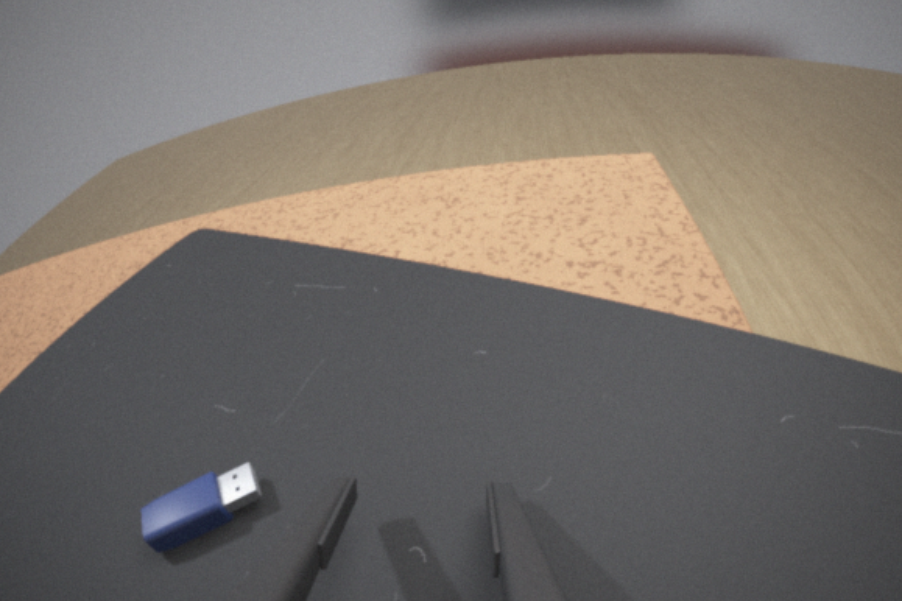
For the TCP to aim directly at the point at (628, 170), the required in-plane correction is 10.8 cm right and 11.6 cm up.
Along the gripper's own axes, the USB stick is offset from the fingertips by 6.7 cm left, 1.0 cm down and 0.1 cm forward.
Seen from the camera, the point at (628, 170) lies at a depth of 28.1 cm.
